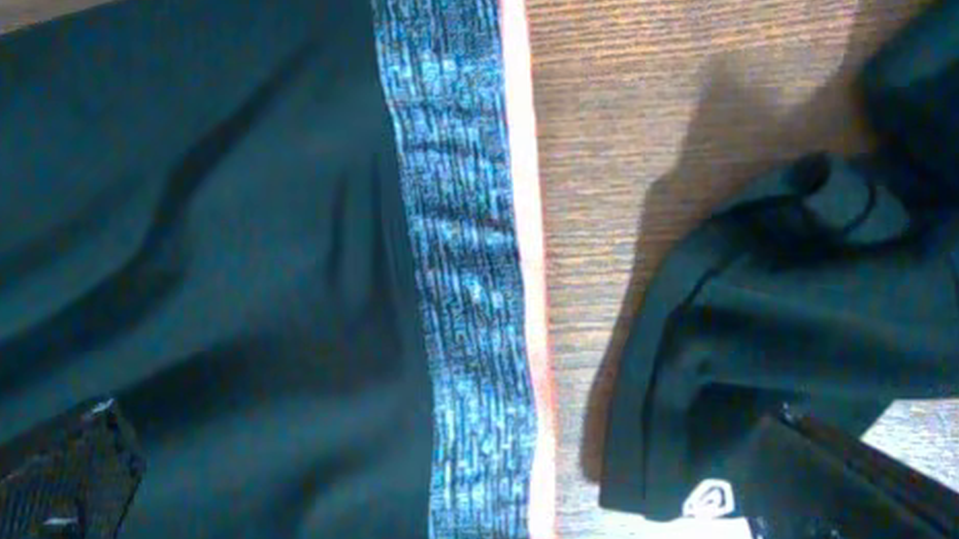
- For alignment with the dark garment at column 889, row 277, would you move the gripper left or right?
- Right, judging by the image.
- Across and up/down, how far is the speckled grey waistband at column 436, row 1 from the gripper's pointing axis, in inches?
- Move the gripper 0.1 in left and 1.5 in up.
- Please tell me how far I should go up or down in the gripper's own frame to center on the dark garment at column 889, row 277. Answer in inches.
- The up/down offset of the dark garment at column 889, row 277 from the tool axis, in the gripper's own frame, is 1.0 in down.
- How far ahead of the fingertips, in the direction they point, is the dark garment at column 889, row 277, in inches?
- Around 3.4 in forward.
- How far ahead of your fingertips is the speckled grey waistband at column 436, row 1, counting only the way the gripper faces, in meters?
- Around 0.145 m forward.
